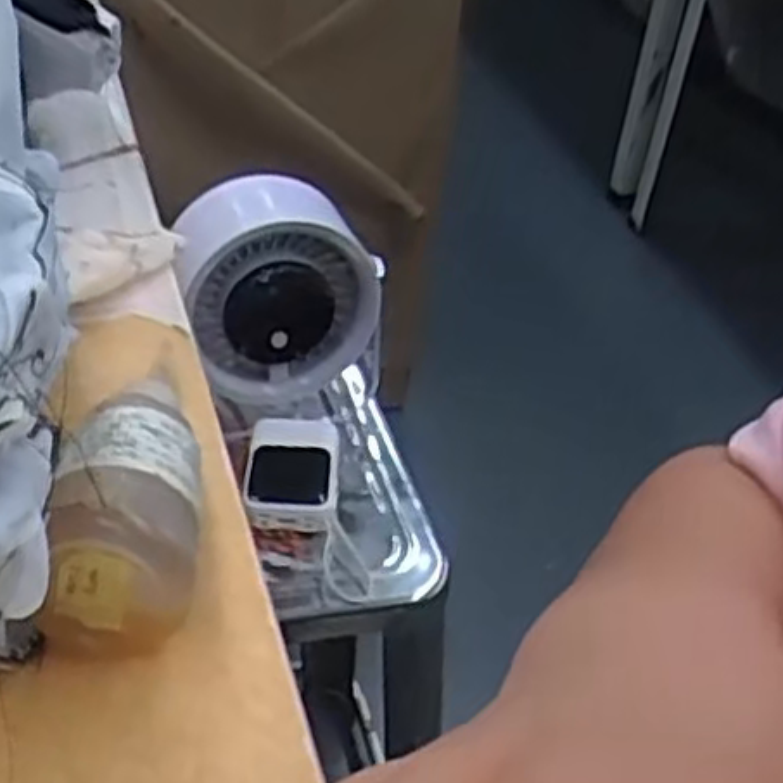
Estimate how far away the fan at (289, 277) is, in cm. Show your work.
Edges: (276, 173), (276, 406)
Real size ≈ 17.1 cm
Apparent size = 406 − 173 = 233 px
Focal length ≈ 1140 px
Distance from the camera = focal length × real size ÷ apparent size = 1140 × 17.1 ÷ 233 = 83.7 cm
